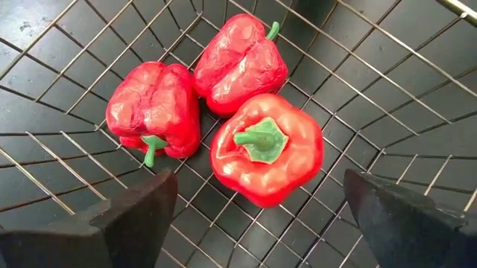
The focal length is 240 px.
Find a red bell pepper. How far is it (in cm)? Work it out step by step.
Location: (153, 105)
Endpoints: (107, 125), (197, 101)
Span in pixels = sqrt((197 - 107)^2 + (125 - 101)^2) = 93 px
Physical span ≈ 7.0 cm
Depth = focal length * physical span / span in pixels = 240 * 7.0 / 93 = 18.1 cm
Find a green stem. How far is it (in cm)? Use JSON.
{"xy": [276, 25], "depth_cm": 19.8}
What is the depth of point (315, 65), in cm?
24.6
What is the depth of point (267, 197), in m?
0.153
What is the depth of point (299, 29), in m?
0.251
